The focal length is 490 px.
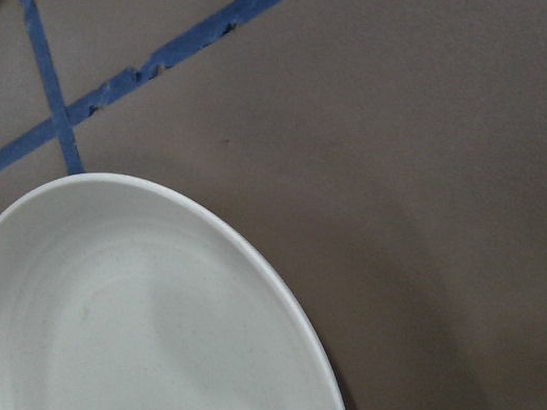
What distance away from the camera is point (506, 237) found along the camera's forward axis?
141 mm

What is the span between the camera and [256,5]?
0.177 metres

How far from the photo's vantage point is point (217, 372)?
189 millimetres

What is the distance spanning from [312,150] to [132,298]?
0.334ft

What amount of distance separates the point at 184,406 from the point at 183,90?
0.127 meters

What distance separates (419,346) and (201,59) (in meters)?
0.131

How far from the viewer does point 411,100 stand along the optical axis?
0.152 meters

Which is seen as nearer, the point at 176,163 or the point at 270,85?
the point at 270,85

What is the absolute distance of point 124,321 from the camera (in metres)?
0.212

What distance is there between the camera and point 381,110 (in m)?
0.157

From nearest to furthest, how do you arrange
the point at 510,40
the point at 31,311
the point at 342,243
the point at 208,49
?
the point at 510,40 < the point at 342,243 < the point at 208,49 < the point at 31,311

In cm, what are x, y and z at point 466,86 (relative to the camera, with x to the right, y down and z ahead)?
(5.8, -3.6, 14.4)

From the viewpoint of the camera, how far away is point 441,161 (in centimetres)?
14.9

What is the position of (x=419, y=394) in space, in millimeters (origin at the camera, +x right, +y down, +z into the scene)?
(47, 62, 155)

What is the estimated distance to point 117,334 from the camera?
214 mm

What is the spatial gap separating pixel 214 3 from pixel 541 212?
0.445 feet

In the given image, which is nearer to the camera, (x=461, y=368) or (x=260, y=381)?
(x=461, y=368)

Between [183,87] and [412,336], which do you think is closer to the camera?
[412,336]

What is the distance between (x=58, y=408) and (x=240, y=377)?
10.8 centimetres

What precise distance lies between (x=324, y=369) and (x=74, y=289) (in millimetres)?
130

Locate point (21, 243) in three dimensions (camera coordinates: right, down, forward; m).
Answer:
(-0.108, 0.017, 0.215)

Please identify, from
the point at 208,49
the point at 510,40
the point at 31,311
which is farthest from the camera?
the point at 31,311

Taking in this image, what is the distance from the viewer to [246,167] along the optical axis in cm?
18.2
